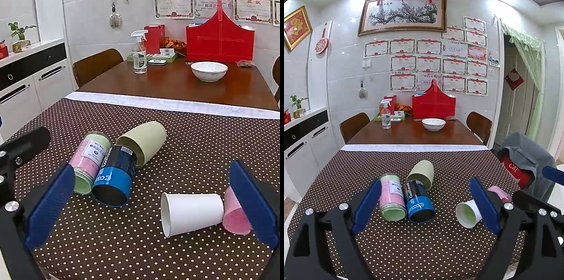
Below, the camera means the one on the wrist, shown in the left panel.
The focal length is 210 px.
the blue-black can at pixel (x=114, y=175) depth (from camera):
13.6 in.
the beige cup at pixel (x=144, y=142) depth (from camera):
16.1 in.
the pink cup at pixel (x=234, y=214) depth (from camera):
10.6 in.
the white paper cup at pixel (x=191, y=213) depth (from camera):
10.8 in.
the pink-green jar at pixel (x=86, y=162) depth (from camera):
14.9 in.
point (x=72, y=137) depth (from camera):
22.1 in.
